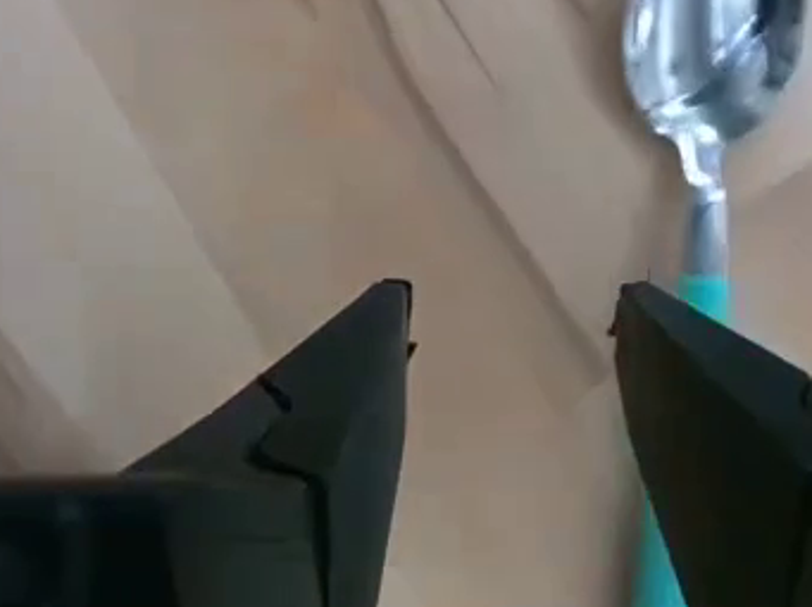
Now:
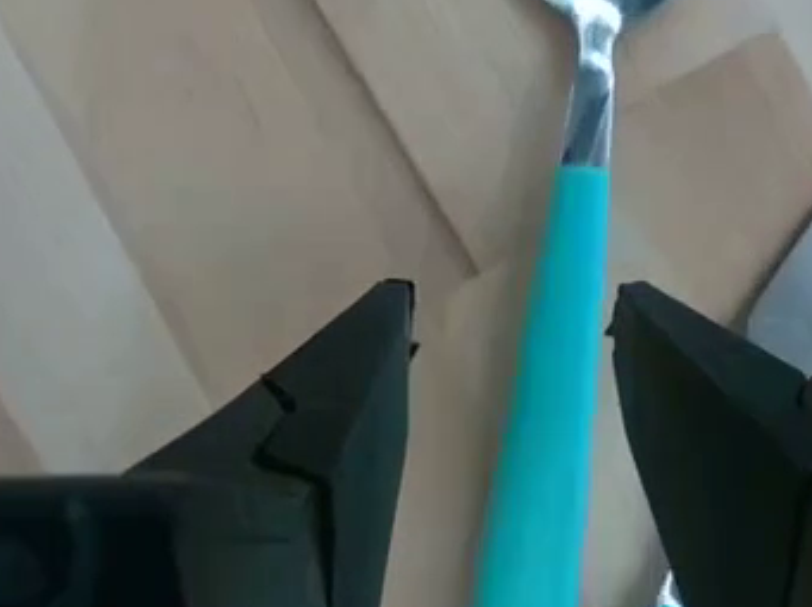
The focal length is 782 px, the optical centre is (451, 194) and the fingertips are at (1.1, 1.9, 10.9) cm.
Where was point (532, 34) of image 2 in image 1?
[639, 156]
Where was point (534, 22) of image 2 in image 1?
[641, 146]
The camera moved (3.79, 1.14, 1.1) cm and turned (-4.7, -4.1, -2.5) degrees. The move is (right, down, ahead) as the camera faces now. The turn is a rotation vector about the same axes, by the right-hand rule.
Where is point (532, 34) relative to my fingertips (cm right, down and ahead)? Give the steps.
Same point in image 1: (639, 156)
Lens distortion: small
With the camera's turn undone = (639, 156) rotated by (4.7, 4.1, 2.5) degrees = (704, 100)
Parallax in x = 704 - 532 = 172 px
Pixels from centre = 704 - 451 = 253 px
Depth = (focal length · move right - pixels from centre · move ahead) / parallax = (782 · 3.79 - 253 · 1.1) / 172 = (2963.78 - 278.3) / 172 = 2685.48 / 172 = 15.6 cm
Right of the camera = (x - centre x) · depth / focal length = (532 - 451) · 15.6 / 782 = 1.6 cm
Down from the camera = (y - centre y) · depth / focal length = (34 - 194) · 15.6 / 782 = -3.2 cm
Offset = (right, down, depth) - fingertips = (1.6, -3.2, 15.6) - (1.1, 1.9, 10.9) = (0.5, -5.1, 4.7) cm
Would the fingertips close on that exact spot? no
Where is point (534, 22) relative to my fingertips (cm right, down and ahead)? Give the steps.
Same point in image 1: (641, 146)
Lens distortion: small
With the camera's turn undone = (641, 146) rotated by (4.7, 4.1, 2.5) degrees = (707, 89)
Parallax in x = 707 - 534 = 173 px
Pixels from centre = 707 - 451 = 256 px
Depth = (focal length · move right - pixels from centre · move ahead) / parallax = (782 · 3.79 - 256 · 1.1) / 173 = (2963.78 - 281.6) / 173 = 2682.18 / 173 = 15.5 cm
Right of the camera = (x - centre x) · depth / focal length = (534 - 451) · 15.5 / 782 = 1.6 cm
Down from the camera = (y - centre y) · depth / focal length = (22 - 194) · 15.5 / 782 = -3.4 cm
Offset = (right, down, depth) - fingertips = (1.6, -3.4, 15.5) - (1.1, 1.9, 10.9) = (0.5, -5.3, 4.6) cm
Would the fingertips close on that exact spot? no
